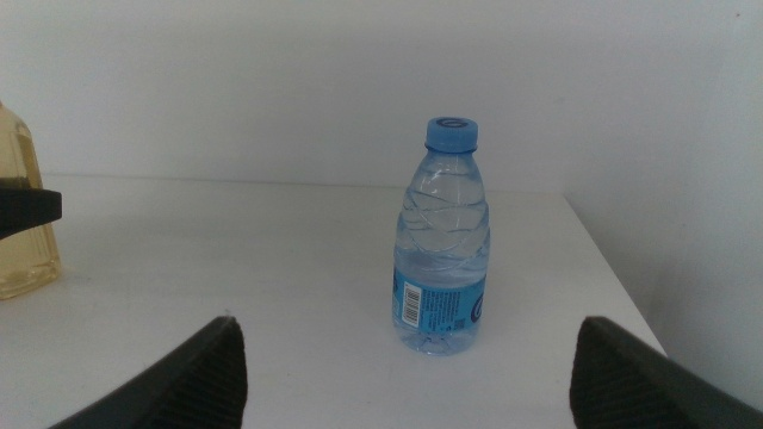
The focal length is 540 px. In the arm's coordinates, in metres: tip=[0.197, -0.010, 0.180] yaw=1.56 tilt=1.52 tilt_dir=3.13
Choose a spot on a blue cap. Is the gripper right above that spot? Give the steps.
Blue cap: pixel (451, 131)
Spot straight below the gripper: below the picture
Gap right in the picture ≈ 0.036 m
Gap up in the picture ≈ 0.223 m
Picture right, in the arm's axes = (cos(yaw), sin(yaw)) = (cos(1.56), sin(1.56)) = (0.011, 1.000)
Picture up, in the arm's axes = (-sin(yaw), cos(yaw)) = (-1.000, 0.011)
Move = gap right × picture right + gap up × picture up = 0.036 × (0.011, 1.000) + 0.223 × (-1.000, 0.011) = (-0.223, 0.038) m
Target = tip + move = (0.197, -0.010) + (-0.223, 0.038) = (-0.026, 0.028) m
Distance to move = √((-0.223)² + 0.038²) = 0.226 m
Lined up (within 0.02 m)? 0.226 ≥ 0.02, so no
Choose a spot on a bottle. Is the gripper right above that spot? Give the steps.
Bottle: pixel (444, 227)
Spot straight below the gripper: below the picture
Gap right in the picture ≈ 0.036 m
Gap up in the picture ≈ 0.218 m
Picture right, in the arm's axes = (cos(yaw), sin(yaw)) = (cos(1.56), sin(1.56)) = (0.011, 1.000)
Picture up, in the arm's axes = (-sin(yaw), cos(yaw)) = (-1.000, 0.011)
Move = gap right × picture right + gap up × picture up = 0.036 × (0.011, 1.000) + 0.218 × (-1.000, 0.011) = (-0.218, 0.038) m
Target = tip + move = (0.197, -0.010) + (-0.218, 0.038) = (-0.021, 0.028) m
Distance to move = √((-0.218)² + 0.038²) = 0.221 m
Lined up (within 0.02 m)? 0.221 ≥ 0.02, so no
